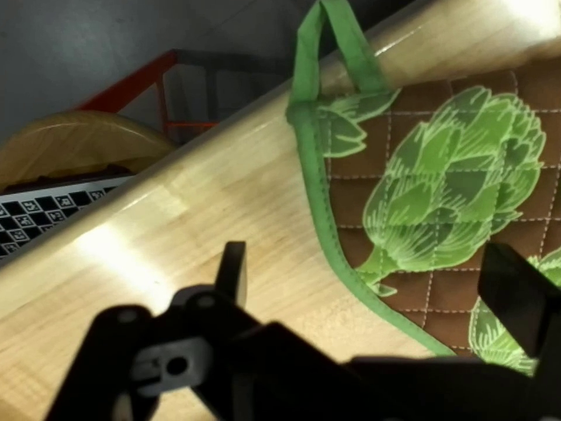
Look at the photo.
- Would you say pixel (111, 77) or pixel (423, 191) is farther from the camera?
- Pixel (111, 77)
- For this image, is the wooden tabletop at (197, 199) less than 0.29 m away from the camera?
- Yes
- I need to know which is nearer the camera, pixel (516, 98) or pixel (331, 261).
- Pixel (516, 98)
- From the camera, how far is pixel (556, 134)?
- 0.151 m
